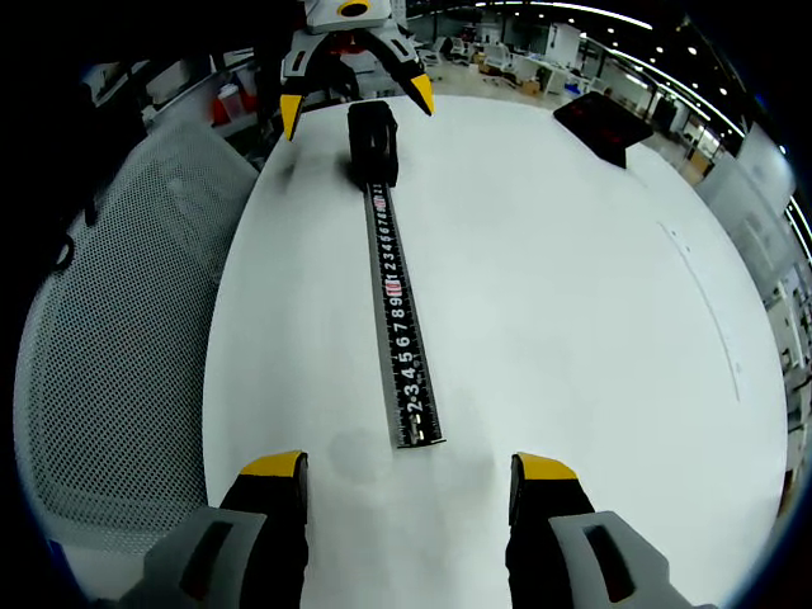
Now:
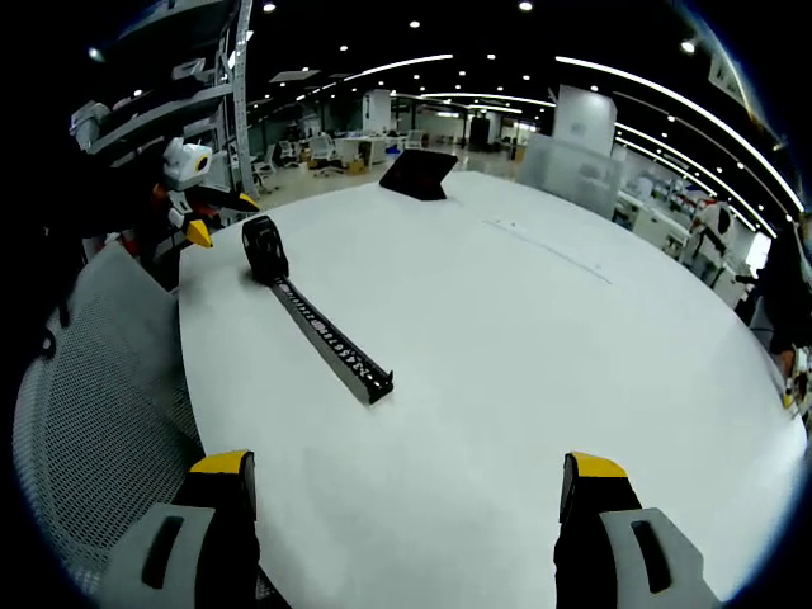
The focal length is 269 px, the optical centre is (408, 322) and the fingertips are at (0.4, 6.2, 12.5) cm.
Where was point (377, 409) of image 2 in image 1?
[407, 457]
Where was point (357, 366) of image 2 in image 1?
[410, 389]
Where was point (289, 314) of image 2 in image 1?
[368, 243]
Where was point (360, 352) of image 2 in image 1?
[426, 369]
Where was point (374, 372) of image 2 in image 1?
[426, 414]
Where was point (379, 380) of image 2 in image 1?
[425, 428]
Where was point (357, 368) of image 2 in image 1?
[408, 393]
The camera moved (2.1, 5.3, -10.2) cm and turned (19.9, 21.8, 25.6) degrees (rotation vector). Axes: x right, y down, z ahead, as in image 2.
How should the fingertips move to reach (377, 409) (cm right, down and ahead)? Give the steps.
Match in image 1: (407, 457)
Lens distortion: small
Without the rotation = (407, 457) rotated by (-19.9, -21.8, -25.6) degrees = (393, 619)
Shift in y = 619 - 409 = 210 px
Pixels from centre = 619 - 322 = 297 px
Depth = (focal length * move down - pixels from centre * move ahead) / shift = (269 * 5.3 - 297 * (-10.2)) / 210 = (1425.7 - (-3029.4)) / 210 = 4455.1 / 210 = 21.2 cm
Right of the camera ~ -2.6 cm
Down from the camera ~ 7.1 cm
Offset = (right, down, depth) - fingertips = (-2.6, 7.1, 21.2) - (0.4, 6.2, 12.5) = (-3.0, 0.9, 8.7) cm
Would closing now pinch that exact spot? no
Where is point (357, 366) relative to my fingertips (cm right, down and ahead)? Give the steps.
Match in image 1: (410, 389)
Lens distortion: small
Without the rotation = (410, 389) rotated by (-19.9, -21.8, -25.6) degrees = (358, 523)
Shift in y = 523 - 366 = 157 px
Pixels from centre = 523 - 322 = 201 px
Depth = (focal length * move down - pixels from centre * move ahead) / shift = (269 * 5.3 - 201 * (-10.2)) / 157 = (1425.7 - (-2050.2)) / 157 = 3475.9 / 157 = 22.1 cm
Right of the camera ~ -4.4 cm
Down from the camera ~ 3.7 cm
Offset = (right, down, depth) - fingertips = (-4.4, 3.7, 22.1) - (0.4, 6.2, 12.5) = (-4.8, -2.5, 9.6) cm
Would closing now pinch that exact spot? no
